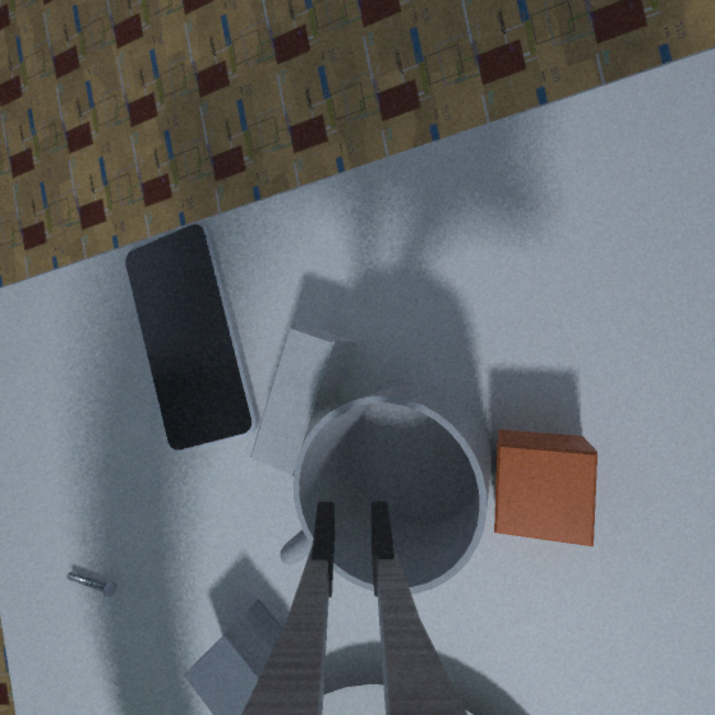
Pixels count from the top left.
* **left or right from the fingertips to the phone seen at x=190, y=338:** left
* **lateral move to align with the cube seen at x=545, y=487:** right: 0.092 m
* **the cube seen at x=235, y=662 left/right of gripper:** left
